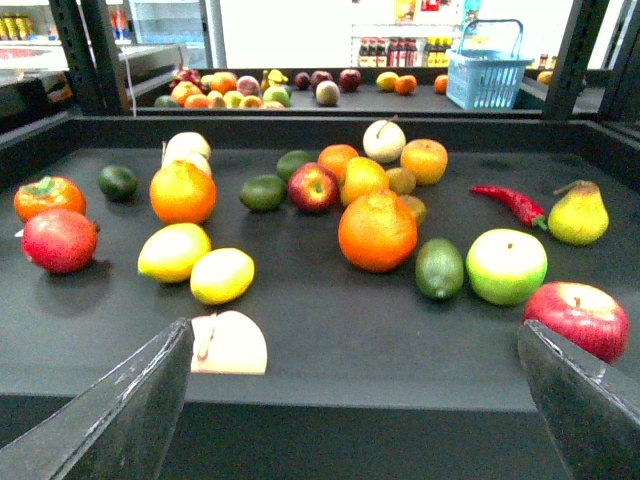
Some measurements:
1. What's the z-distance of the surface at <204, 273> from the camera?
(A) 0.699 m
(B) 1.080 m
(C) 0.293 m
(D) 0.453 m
(D) 0.453 m
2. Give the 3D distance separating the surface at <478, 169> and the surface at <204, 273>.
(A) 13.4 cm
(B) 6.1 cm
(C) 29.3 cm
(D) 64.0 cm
(D) 64.0 cm
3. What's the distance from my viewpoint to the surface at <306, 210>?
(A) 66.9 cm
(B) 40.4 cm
(A) 66.9 cm
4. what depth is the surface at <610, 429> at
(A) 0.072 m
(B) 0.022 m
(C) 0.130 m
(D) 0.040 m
(A) 0.072 m
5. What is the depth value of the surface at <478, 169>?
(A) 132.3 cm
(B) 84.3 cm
(B) 84.3 cm
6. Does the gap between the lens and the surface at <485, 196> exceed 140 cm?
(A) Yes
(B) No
(B) No
